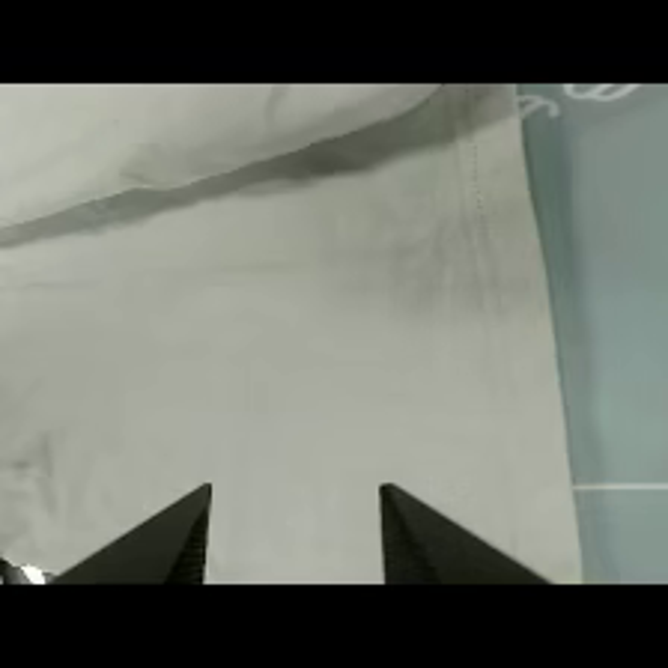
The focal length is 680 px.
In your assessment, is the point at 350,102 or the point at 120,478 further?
the point at 120,478

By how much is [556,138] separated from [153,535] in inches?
6.21

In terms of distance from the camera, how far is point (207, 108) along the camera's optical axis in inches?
10.93

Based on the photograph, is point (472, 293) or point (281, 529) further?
point (281, 529)

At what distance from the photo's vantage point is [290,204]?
26.5 cm

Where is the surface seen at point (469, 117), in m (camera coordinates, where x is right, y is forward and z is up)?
(0.056, 0.214, 0.079)

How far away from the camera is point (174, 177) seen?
0.978ft

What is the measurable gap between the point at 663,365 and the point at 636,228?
1.58 inches

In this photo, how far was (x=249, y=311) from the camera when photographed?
0.29 metres

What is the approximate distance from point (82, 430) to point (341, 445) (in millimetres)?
176

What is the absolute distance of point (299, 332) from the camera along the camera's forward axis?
0.28 m

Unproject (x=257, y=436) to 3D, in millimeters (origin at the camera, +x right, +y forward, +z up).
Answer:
(-14, 308, -30)

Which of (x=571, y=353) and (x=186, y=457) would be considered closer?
(x=571, y=353)

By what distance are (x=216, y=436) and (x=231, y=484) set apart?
2.4cm

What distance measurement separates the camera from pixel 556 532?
0.23 m

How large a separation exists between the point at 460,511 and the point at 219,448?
0.398 feet

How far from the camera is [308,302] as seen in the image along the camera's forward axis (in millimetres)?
271

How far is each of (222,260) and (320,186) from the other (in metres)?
0.06

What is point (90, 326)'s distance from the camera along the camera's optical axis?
0.36 metres

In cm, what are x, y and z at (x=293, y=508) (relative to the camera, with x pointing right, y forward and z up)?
(0.2, 30.5, -6.1)

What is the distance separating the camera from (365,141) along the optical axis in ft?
0.78
